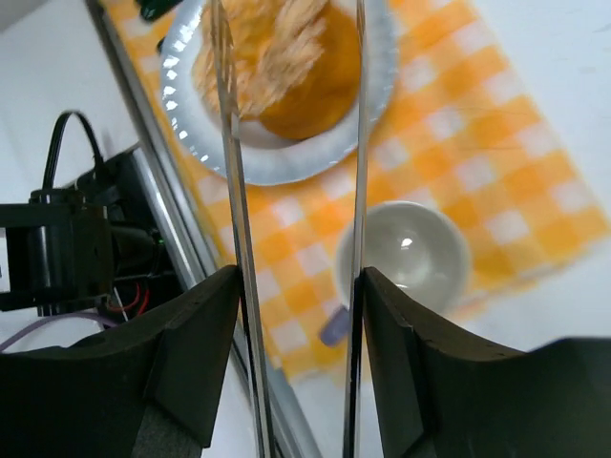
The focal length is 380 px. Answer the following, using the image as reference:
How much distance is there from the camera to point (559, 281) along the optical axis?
0.989 ft

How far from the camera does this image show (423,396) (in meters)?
0.064

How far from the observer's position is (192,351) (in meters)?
0.093

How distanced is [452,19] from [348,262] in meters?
0.224

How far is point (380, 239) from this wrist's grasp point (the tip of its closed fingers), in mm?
159

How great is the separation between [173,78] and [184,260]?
167mm

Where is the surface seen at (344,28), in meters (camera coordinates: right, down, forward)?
(0.021, -0.136, 0.256)

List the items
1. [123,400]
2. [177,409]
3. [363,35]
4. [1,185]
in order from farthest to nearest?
[1,185]
[363,35]
[177,409]
[123,400]

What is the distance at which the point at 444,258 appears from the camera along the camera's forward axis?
254mm

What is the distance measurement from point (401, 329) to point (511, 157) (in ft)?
0.857

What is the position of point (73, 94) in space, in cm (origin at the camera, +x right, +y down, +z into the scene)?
(-25.1, -13.7, 38.7)

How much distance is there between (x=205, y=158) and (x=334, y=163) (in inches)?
4.43

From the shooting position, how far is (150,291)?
36.0cm

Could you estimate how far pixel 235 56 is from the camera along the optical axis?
0.823 ft

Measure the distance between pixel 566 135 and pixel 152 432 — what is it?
352mm

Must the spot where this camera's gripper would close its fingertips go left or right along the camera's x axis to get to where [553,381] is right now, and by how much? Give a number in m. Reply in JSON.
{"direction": "right", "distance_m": 0.028}

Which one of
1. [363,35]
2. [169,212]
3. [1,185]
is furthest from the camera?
[1,185]

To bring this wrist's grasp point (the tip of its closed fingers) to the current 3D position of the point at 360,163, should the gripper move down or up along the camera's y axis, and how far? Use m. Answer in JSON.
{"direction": "up", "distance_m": 0.070}

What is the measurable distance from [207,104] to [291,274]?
168mm

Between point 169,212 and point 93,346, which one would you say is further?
point 169,212

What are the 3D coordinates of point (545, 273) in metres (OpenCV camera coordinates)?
(0.189, 0.039, 0.304)

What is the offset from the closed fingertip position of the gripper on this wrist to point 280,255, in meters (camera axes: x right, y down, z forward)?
(-0.024, 0.007, 0.184)

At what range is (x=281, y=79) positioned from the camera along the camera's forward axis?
24.2cm

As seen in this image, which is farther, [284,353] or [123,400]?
[284,353]

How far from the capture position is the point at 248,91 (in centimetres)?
25.0

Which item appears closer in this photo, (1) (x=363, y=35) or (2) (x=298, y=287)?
(1) (x=363, y=35)

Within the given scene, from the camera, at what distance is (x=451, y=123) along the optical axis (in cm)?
30.9
